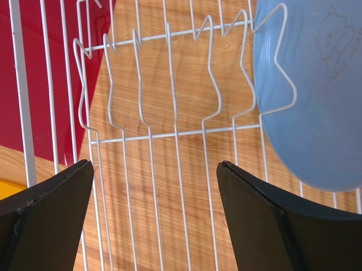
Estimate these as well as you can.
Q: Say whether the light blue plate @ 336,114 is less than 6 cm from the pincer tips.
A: No
